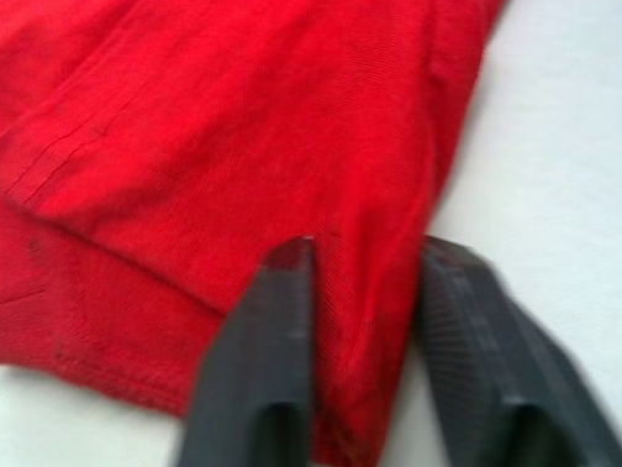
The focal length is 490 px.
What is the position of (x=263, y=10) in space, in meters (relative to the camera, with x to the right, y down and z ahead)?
(-0.012, -0.057, 0.123)

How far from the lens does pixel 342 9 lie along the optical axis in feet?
0.376

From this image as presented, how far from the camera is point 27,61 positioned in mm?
141

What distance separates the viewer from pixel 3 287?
0.363ft

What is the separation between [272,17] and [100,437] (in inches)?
4.07

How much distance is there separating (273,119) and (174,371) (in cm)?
5.7

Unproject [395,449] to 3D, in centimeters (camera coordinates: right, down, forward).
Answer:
(1.4, 3.6, 8.4)

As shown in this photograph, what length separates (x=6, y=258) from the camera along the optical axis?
115 millimetres

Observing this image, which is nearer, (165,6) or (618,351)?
(618,351)

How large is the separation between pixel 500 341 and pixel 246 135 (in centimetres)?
7.0

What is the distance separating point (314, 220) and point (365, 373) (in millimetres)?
32

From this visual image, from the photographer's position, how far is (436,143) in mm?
99

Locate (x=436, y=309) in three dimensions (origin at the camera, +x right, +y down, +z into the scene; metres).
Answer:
(0.019, 0.011, 0.075)

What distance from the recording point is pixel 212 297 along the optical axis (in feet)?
0.317

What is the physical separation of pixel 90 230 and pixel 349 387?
0.068 meters

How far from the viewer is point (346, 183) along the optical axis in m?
0.097

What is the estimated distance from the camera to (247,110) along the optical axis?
11.2 cm

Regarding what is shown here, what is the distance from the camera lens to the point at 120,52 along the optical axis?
0.433 feet

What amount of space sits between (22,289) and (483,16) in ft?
0.394
